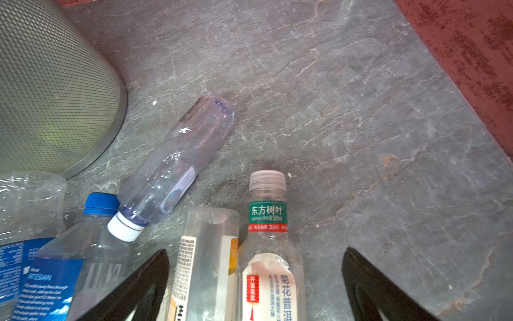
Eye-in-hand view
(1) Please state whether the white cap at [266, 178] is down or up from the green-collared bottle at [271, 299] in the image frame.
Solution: up
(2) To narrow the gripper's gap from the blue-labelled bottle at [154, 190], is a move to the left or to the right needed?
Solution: left
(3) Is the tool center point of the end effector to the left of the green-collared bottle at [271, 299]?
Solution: yes
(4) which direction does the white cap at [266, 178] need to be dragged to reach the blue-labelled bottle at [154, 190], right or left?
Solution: left
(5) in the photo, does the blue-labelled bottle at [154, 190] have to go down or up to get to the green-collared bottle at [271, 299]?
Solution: down
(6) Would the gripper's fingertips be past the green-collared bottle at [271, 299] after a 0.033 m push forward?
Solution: yes
